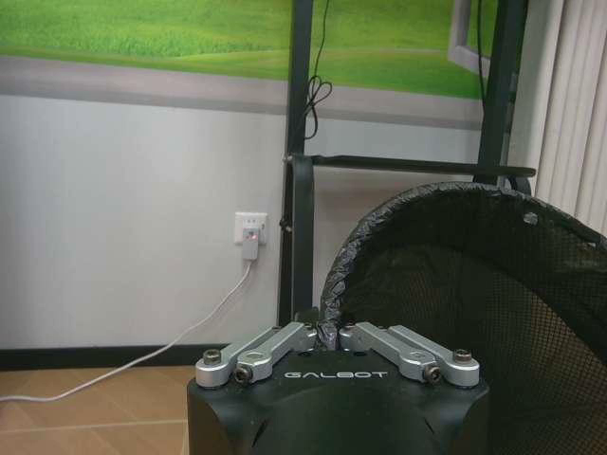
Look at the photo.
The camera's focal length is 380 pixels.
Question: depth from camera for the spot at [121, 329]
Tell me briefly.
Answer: Close to 99.8 cm.

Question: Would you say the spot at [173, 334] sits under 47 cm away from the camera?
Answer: No

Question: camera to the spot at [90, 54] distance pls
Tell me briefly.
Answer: About 86.5 cm from the camera.

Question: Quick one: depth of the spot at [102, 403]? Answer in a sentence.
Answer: I'd estimate 85.7 cm.

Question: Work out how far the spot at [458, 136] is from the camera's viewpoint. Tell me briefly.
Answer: Roughly 105.8 cm.

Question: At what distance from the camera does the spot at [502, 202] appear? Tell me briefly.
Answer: 23.9 cm from the camera.

